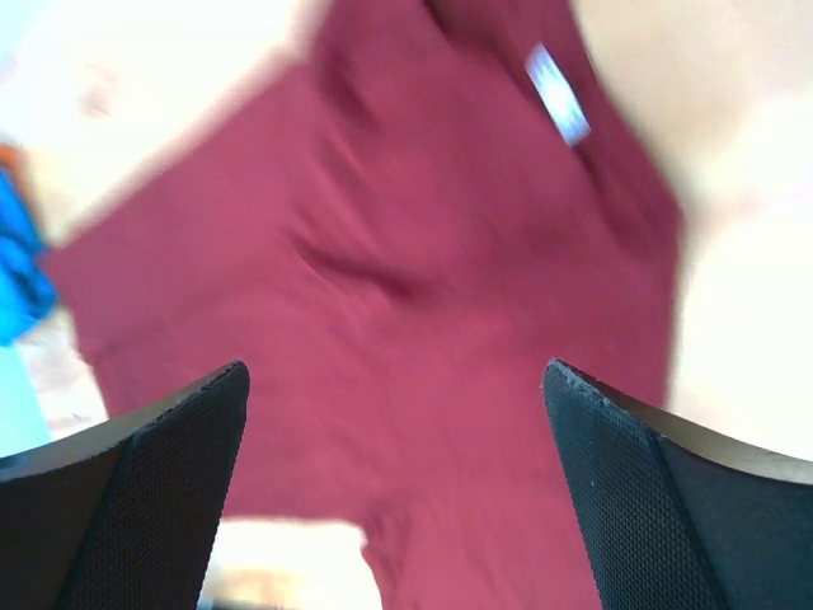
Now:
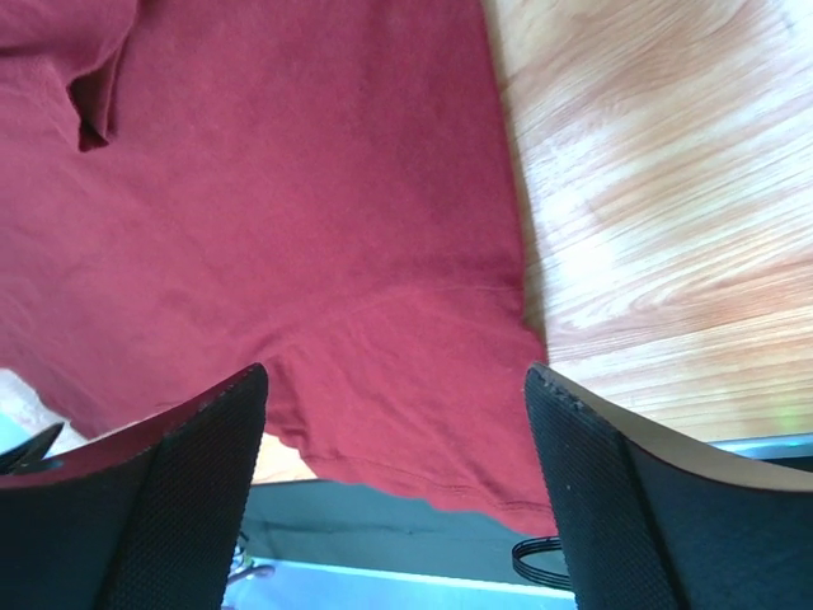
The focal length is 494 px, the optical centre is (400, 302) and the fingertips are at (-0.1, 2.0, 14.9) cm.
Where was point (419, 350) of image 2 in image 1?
[539, 539]
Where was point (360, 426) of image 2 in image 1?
[453, 587]
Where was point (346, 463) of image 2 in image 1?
out of view
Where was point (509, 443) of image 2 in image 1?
out of view
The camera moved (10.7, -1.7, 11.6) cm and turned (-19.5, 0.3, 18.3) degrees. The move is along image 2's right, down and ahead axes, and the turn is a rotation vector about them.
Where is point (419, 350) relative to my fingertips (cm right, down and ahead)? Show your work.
Match in image 1: (539, 539)
Lens distortion: small
Corrected for the turn = (539, 539) rotated by (19.5, -0.3, -18.3) degrees = (562, 308)
Parallax in x = 562 - 419 = 143 px
Pixels from centre = 562 - 400 = 162 px
Depth = (focal length * move right - pixels from centre * move ahead) / parallax = (494 * 10.7 - 162 * 11.6) / 143 = (5285.8 - 1879.2) / 143 = 3406.6 / 143 = 23.8 cm
Right of the camera = (x - centre x) * depth / focal length = (419 - 400) * 23.8 / 494 = 0.9 cm
Down from the camera = (y - centre y) * depth / focal length = (350 - 302) * 23.8 / 494 = 2.3 cm
From the fingertips = (right, down, depth) - fingertips = (0.9, 2.3, 23.8) - (-0.1, 2.0, 14.9) = (1.0, 0.3, 8.9) cm
Between the fingers? no
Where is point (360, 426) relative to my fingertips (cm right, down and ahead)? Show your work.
Match in image 1: (453, 587)
Lens distortion: small
Corrected for the turn = (453, 587) rotated by (19.5, -0.3, -18.3) degrees = (497, 370)
Parallax in x = 497 - 360 = 137 px
Pixels from centre = 497 - 400 = 97 px
Depth = (focal length * move right - pixels from centre * move ahead) / parallax = (494 * 10.7 - 97 * 11.6) / 137 = (5285.8 - 1125.2) / 137 = 4160.6 / 137 = 30.4 cm
Right of the camera = (x - centre x) * depth / focal length = (360 - 400) * 30.4 / 494 = -2.5 cm
Down from the camera = (y - centre y) * depth / focal length = (426 - 302) * 30.4 / 494 = 7.6 cm
From the fingertips = (right, down, depth) - fingertips = (-2.5, 7.6, 30.4) - (-0.1, 2.0, 14.9) = (-2.4, 5.6, 15.5) cm
Between the fingers? no
